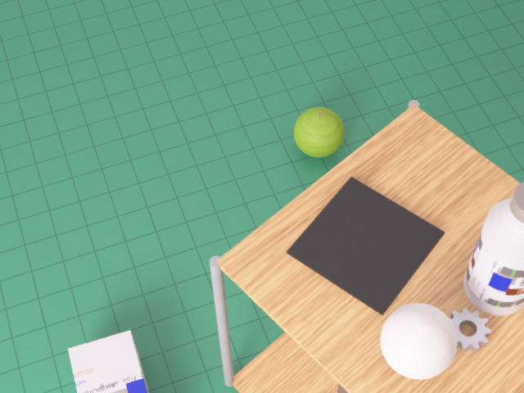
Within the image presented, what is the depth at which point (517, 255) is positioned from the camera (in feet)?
2.032

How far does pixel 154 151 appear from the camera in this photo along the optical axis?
3.690 feet

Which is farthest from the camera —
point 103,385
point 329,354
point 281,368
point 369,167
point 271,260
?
point 281,368

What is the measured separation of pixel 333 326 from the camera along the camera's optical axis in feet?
2.269

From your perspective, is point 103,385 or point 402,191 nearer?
point 402,191

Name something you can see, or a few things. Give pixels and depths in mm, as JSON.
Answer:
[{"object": "gear", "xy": [476, 325], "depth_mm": 681}]

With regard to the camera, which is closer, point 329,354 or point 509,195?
point 329,354

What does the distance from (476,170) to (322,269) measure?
175 millimetres

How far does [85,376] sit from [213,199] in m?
0.291

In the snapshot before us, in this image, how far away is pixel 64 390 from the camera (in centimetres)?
94.5

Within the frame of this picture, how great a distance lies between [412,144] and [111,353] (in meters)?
0.377

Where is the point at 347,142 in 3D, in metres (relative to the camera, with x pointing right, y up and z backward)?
(0.111, 0.070, -1.129)

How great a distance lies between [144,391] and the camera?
2.878 ft

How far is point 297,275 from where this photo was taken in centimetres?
71.8

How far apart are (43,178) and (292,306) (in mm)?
516

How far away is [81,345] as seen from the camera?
906 mm

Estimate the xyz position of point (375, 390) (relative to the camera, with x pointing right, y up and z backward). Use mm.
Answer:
(87, -148, -661)

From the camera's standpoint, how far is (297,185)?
1.092 meters
